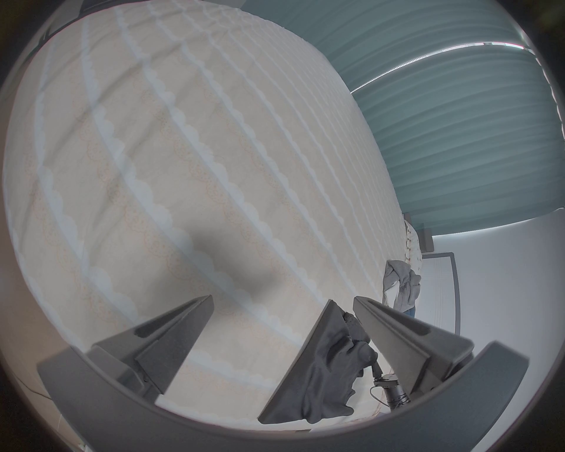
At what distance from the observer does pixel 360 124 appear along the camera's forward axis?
67.8 cm

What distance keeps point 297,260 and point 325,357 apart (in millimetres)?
169

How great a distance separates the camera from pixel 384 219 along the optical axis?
60.5 cm

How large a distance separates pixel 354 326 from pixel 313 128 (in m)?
0.457

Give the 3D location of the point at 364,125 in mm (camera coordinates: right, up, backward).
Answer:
(505, 611, -751)

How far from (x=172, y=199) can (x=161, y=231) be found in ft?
0.104

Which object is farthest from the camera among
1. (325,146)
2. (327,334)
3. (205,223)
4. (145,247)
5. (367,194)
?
(367,194)

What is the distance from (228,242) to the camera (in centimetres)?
15.4

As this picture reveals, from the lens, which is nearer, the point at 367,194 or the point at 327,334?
the point at 327,334

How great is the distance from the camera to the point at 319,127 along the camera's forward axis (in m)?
0.325

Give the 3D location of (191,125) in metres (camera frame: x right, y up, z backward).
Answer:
(-0.101, 0.113, -0.137)

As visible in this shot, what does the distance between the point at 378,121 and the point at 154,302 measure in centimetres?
163.2

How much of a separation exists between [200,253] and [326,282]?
211mm

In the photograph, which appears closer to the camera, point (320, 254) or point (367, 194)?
point (320, 254)

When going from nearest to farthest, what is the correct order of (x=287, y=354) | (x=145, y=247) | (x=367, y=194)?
(x=145, y=247) < (x=287, y=354) < (x=367, y=194)

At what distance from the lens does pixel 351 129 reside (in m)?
0.511

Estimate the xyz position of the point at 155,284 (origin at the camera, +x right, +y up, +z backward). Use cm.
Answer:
(-10.7, -4.9, -10.2)

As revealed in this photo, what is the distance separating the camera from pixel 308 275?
0.226m

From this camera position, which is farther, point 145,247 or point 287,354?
point 287,354

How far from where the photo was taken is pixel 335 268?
0.912ft

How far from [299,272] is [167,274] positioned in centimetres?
16.3

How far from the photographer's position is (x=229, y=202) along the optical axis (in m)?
0.161

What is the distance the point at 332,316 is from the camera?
0.231 metres
